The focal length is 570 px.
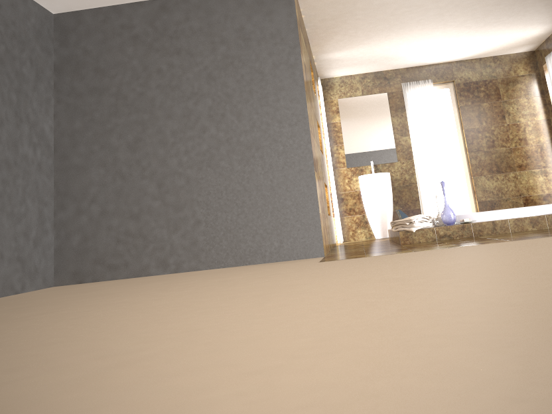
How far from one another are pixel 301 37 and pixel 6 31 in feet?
8.49

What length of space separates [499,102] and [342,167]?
102 inches

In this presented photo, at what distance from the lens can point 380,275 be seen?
262 centimetres

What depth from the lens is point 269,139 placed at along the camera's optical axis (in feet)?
16.4

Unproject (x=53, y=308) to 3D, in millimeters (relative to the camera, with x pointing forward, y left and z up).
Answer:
(2932, 1053, -463)

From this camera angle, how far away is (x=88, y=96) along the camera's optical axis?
17.3 ft

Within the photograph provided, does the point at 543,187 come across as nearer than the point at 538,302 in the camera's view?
No

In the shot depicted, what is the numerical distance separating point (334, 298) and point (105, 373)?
0.92m

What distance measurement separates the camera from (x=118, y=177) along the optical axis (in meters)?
5.19

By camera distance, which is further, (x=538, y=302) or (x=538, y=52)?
(x=538, y=52)

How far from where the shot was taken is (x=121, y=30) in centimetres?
524

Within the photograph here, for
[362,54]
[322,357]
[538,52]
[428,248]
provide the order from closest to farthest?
[322,357] < [428,248] < [362,54] < [538,52]

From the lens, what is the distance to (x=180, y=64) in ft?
16.9

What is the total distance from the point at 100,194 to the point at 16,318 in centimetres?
264

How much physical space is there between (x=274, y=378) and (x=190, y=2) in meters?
4.74

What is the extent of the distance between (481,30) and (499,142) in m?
1.98

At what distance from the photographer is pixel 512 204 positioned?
837 cm

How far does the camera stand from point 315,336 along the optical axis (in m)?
1.35

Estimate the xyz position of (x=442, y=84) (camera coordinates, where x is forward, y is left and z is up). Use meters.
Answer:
(8.66, -2.60, 1.87)

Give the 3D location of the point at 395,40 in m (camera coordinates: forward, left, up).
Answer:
(7.18, -1.56, 2.14)

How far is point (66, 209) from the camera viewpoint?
5247mm

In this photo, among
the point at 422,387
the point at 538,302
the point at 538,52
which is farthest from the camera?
the point at 538,52

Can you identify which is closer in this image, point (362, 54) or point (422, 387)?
point (422, 387)
